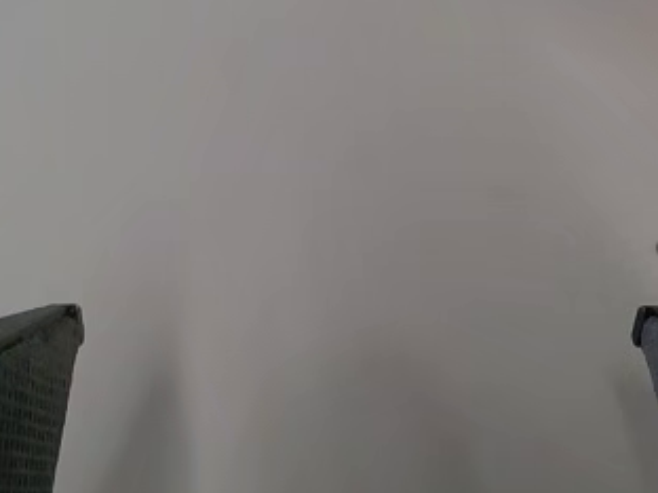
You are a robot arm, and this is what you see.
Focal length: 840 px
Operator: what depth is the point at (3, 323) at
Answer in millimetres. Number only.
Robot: 89
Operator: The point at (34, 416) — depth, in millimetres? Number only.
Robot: 86
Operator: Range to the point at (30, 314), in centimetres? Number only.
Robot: 9.5
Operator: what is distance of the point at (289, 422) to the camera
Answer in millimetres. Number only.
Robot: 124
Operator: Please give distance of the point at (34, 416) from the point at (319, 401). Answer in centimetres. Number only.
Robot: 5.1
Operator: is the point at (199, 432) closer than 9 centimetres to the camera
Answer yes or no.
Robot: No.
